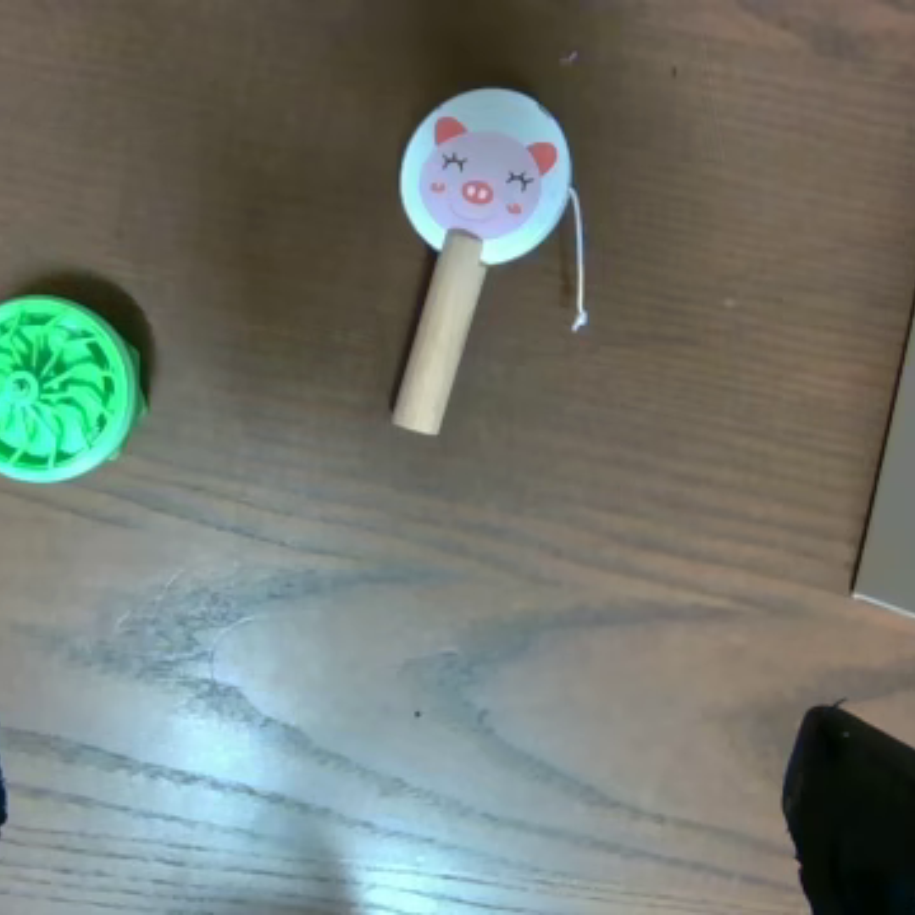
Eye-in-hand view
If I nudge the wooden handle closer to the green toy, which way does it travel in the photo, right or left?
left

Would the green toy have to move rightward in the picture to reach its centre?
yes

